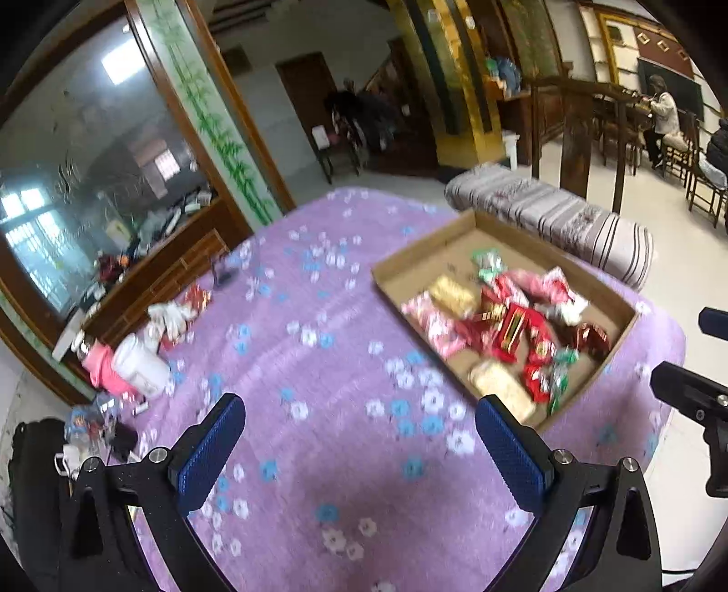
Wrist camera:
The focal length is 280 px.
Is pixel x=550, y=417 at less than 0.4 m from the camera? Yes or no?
Yes.
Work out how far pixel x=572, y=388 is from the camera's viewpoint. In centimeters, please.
21.3 cm.
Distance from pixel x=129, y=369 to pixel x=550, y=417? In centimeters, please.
62.1 cm.
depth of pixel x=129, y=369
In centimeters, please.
37.4 cm.
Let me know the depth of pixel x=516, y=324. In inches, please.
10.3 in.
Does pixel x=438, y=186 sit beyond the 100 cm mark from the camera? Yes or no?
Yes.
